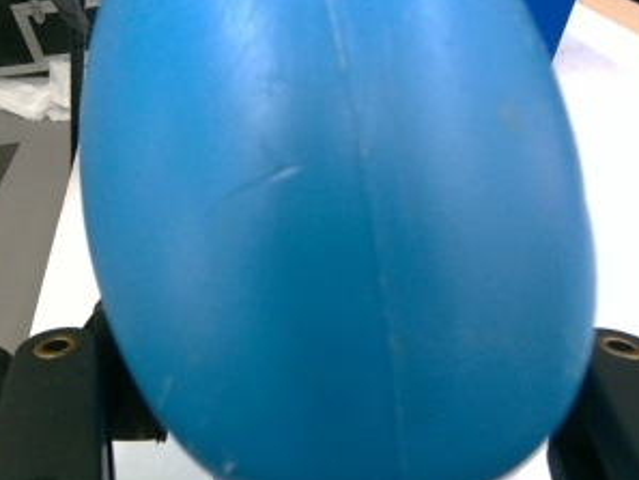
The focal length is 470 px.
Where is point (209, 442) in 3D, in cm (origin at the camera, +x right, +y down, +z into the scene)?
(-1.4, 2.6, 6.0)

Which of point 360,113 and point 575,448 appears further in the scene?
point 575,448

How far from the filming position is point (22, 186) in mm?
1380

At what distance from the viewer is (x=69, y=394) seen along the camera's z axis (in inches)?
2.62

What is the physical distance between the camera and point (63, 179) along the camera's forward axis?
140.1cm

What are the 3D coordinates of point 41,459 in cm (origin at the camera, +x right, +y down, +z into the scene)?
(-3.5, 2.8, 5.5)

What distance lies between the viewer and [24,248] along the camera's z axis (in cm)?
119.3

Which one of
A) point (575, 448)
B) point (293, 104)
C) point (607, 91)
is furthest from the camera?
point (607, 91)

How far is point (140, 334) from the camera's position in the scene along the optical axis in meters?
0.060

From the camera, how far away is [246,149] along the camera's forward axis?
0.053 meters

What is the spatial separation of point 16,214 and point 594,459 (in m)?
1.540

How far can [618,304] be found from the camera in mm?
243

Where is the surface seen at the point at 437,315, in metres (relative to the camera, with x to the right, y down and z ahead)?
(0.014, 0.009, 0.058)

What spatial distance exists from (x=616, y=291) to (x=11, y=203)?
152.9 centimetres

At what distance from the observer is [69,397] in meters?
0.066

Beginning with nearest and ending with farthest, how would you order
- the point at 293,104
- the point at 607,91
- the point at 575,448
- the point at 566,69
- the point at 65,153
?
the point at 293,104
the point at 575,448
the point at 607,91
the point at 566,69
the point at 65,153

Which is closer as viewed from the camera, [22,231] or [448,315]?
[448,315]

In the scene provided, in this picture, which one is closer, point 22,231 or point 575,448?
point 575,448

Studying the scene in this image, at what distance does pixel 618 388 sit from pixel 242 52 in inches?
2.92

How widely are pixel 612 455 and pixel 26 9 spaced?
2.108 m

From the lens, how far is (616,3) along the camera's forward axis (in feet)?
1.781

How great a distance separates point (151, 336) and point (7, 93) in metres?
2.065

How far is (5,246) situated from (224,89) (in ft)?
4.692
